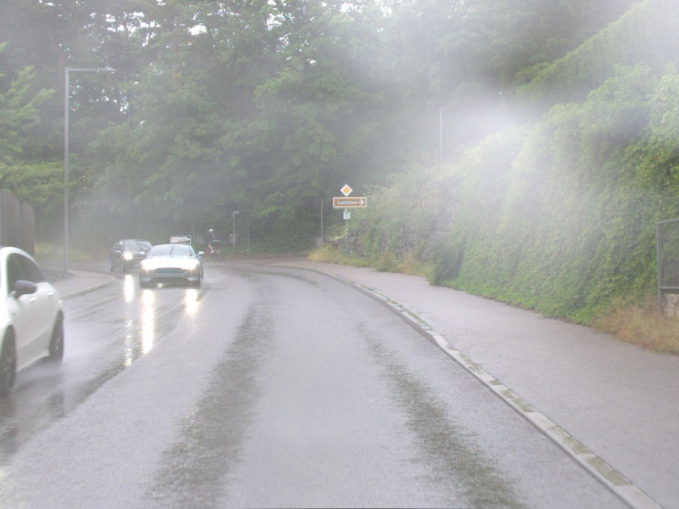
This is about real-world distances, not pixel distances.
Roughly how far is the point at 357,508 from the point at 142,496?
1305mm

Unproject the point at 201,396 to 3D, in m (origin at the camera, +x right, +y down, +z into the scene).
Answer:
(-1.31, 1.34, 13.80)

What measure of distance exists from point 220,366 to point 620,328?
19.1 feet

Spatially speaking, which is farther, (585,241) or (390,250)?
(390,250)

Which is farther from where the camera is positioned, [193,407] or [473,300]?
[473,300]

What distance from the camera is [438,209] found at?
149 ft

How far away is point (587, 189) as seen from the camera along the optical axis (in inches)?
990

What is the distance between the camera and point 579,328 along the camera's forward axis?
66.7 feet

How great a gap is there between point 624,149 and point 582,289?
7.43 ft

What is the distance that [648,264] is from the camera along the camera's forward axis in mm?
20007

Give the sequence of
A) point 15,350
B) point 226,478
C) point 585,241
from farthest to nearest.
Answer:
point 585,241 > point 15,350 > point 226,478

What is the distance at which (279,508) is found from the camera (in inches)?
315

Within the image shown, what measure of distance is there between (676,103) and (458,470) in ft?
42.0

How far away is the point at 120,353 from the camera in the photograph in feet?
59.6

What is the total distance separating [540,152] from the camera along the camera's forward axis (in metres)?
27.5

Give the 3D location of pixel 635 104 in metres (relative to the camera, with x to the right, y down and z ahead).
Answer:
(4.37, -2.20, 21.42)

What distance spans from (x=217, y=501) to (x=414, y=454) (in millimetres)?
2105

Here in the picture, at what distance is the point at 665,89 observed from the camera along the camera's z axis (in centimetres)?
2182

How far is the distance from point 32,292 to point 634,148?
10671 mm

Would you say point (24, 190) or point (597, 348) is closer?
point (597, 348)

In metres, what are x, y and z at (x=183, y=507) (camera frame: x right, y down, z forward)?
(-0.87, 1.41, 8.14)

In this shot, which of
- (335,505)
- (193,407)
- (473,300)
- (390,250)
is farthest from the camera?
(390,250)

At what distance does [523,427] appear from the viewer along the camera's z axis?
11.4 meters
